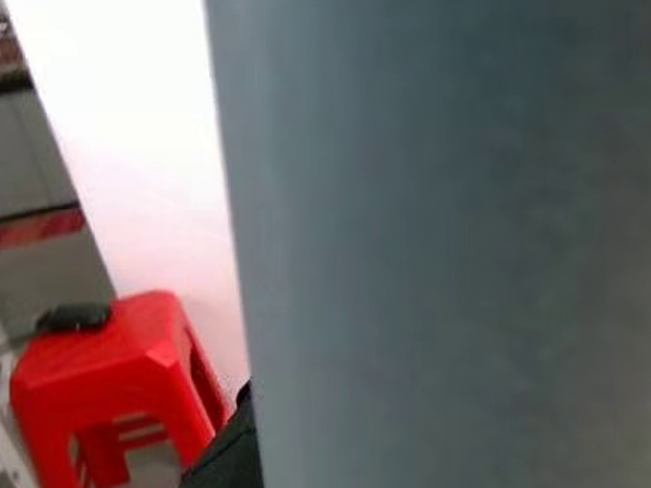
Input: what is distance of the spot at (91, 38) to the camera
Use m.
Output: about 0.866 m
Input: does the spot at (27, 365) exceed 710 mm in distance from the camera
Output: yes
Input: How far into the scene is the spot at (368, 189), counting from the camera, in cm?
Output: about 4.3 cm
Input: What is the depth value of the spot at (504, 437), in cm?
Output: about 4.6 cm
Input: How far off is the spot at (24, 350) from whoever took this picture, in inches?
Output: about 40.6 in
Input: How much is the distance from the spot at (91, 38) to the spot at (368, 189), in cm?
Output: about 92.2 cm
